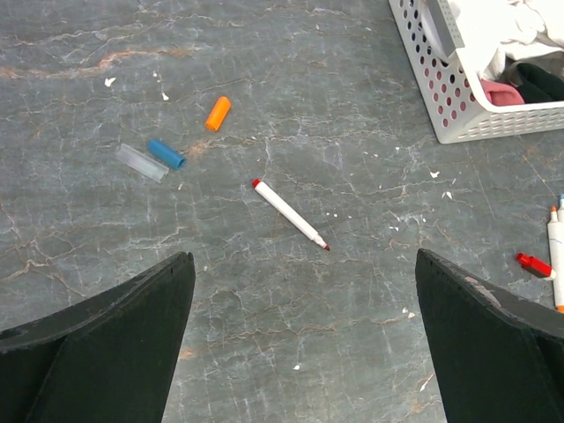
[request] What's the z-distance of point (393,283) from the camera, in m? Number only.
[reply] 0.333
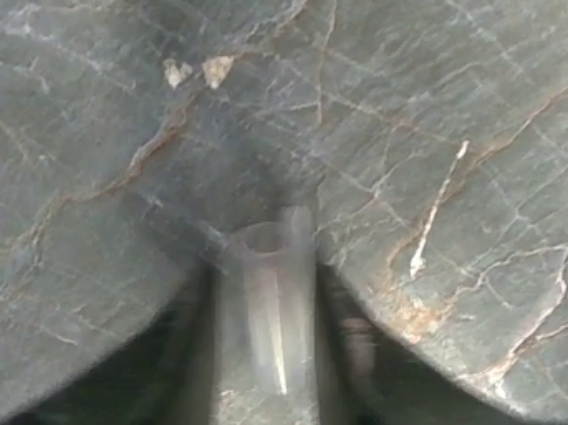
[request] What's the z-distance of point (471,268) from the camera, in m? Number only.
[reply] 0.154
